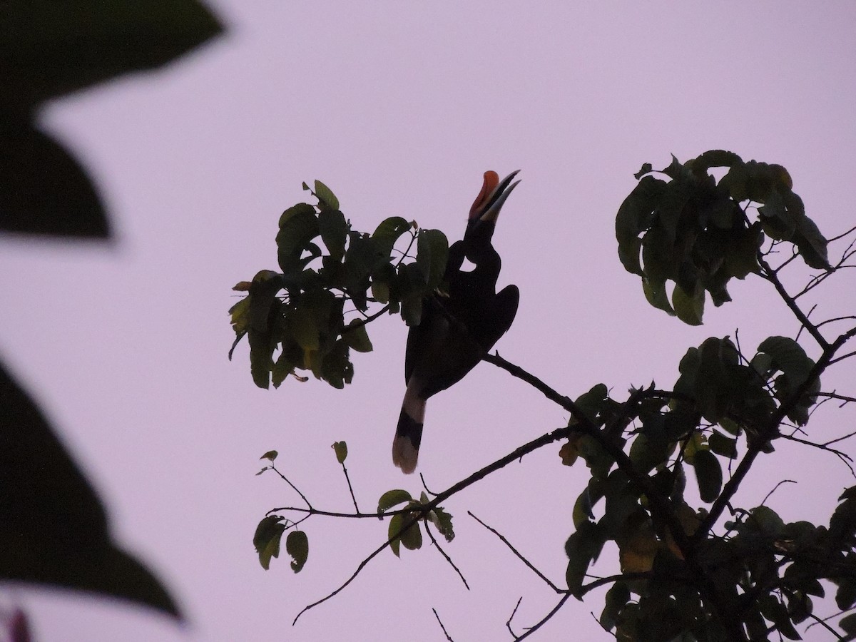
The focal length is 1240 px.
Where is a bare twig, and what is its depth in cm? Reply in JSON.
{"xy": [435, 502], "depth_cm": 279.2}
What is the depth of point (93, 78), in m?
1.407
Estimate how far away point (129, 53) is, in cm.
141.1
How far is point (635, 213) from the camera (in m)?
2.610
